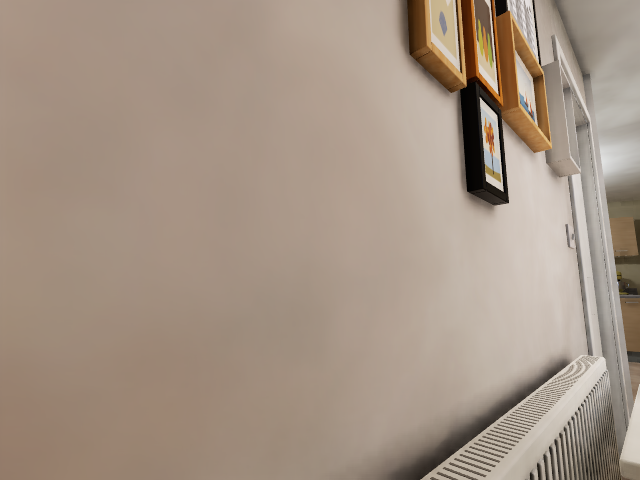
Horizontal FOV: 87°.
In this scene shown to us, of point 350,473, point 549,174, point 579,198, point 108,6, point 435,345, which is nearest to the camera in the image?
point 108,6

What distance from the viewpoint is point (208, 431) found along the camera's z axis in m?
0.228

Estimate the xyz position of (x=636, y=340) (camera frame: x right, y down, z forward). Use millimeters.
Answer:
(4376, 1389, 4688)

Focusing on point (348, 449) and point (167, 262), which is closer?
point (167, 262)

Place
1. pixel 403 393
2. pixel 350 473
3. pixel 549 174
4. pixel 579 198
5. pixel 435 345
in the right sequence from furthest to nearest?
pixel 579 198
pixel 549 174
pixel 435 345
pixel 403 393
pixel 350 473

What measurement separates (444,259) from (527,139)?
0.625 meters

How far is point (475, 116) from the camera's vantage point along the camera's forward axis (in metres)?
0.601

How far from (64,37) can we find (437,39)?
1.626 ft

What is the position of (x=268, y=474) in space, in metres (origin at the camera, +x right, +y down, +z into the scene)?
(-0.039, 0.177, 0.257)

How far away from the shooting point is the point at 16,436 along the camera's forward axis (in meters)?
0.162

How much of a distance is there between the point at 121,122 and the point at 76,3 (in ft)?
0.231

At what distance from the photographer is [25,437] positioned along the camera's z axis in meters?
0.164

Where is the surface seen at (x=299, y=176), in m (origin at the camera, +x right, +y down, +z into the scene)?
(-0.019, -0.059, 0.313)

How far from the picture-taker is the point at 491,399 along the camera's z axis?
1.889 ft

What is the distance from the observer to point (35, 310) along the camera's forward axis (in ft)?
0.565

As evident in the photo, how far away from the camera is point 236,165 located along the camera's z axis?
266 millimetres

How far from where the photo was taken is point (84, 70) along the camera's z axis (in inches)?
7.84

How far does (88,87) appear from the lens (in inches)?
7.86

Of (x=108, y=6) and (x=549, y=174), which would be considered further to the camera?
(x=549, y=174)

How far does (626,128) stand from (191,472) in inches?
161.67

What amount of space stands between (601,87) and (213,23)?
3.109 meters

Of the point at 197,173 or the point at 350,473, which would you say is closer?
the point at 197,173

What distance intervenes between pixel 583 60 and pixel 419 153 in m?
2.429
